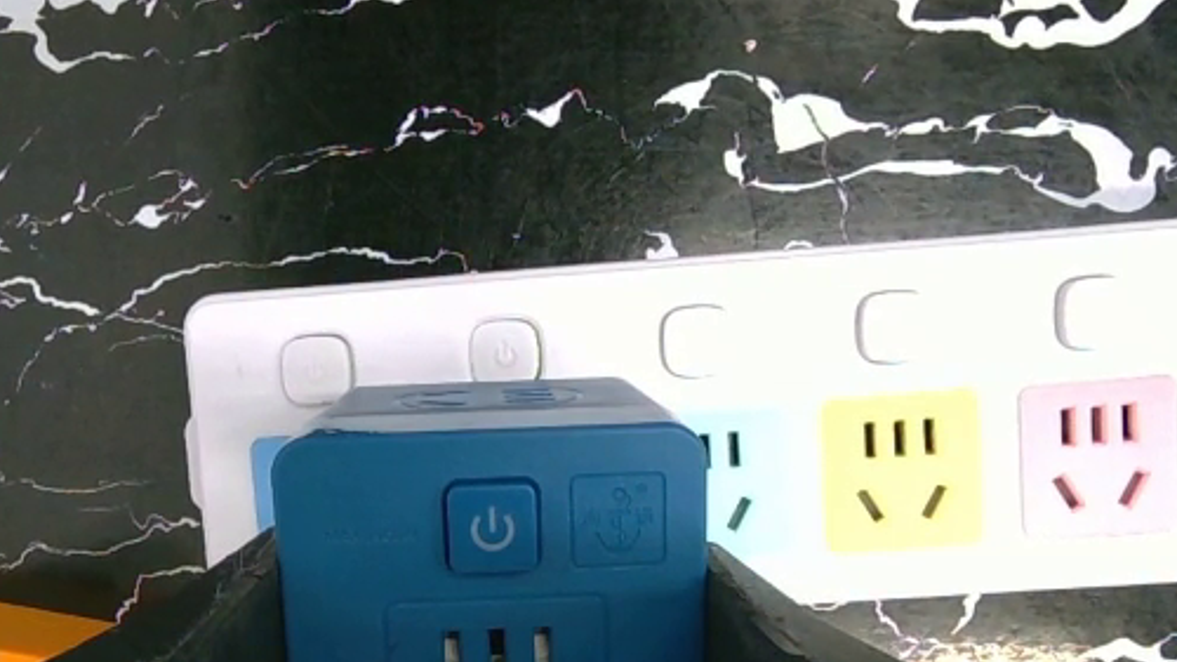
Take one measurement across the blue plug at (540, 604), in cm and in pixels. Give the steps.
Actual size ≈ 5.7 cm
Opposite edges: (285, 613), (701, 599)
Size in pixels = √((701 − 285)² + (613 − 599)²) = 416 px
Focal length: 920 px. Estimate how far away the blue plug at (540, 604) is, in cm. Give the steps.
Depth = focal length × actual size ÷ size in pixels = 920 × 5.7 ÷ 416 = 12.6 cm
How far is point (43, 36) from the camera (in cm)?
23.2
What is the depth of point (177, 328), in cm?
23.6
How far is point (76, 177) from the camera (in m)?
0.234
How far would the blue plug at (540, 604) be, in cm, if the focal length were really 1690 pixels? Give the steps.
Depth = focal length × actual size ÷ size in pixels = 1690 × 5.7 ÷ 416 = 23.2 cm
